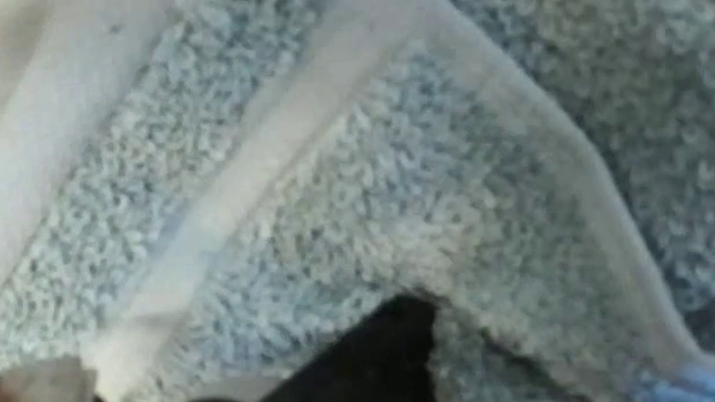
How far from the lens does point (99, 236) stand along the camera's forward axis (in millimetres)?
145

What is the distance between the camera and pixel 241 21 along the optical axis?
0.13 m

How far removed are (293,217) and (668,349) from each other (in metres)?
0.06

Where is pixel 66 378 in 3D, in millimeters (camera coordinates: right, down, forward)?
(-36, 22, 112)

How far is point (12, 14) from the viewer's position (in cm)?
14.3

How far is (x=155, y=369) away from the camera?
150 mm

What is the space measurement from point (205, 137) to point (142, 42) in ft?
0.06

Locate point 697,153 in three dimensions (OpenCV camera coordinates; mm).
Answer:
(49, -7, 118)

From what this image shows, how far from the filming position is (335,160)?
133 mm

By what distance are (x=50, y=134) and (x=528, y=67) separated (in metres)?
0.08

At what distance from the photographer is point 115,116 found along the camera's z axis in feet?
0.46

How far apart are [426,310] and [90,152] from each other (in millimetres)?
59

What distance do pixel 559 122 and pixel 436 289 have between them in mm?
33

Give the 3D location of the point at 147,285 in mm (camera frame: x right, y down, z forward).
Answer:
(-34, 14, 147)

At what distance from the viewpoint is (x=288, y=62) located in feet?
0.43

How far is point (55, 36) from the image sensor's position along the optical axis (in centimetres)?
13.7

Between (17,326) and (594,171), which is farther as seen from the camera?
(17,326)

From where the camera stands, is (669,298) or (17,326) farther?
(17,326)

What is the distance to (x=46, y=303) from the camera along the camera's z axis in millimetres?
151

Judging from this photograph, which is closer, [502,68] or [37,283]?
[502,68]

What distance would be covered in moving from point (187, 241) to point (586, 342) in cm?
6.6
